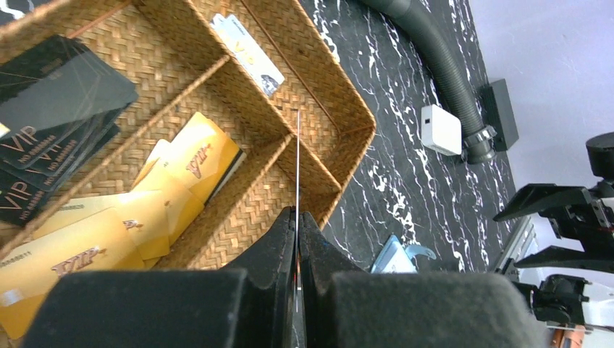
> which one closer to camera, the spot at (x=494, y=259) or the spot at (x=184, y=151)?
the spot at (x=184, y=151)
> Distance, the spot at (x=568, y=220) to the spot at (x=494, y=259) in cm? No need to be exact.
27 cm
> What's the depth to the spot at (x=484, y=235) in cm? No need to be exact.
68 cm
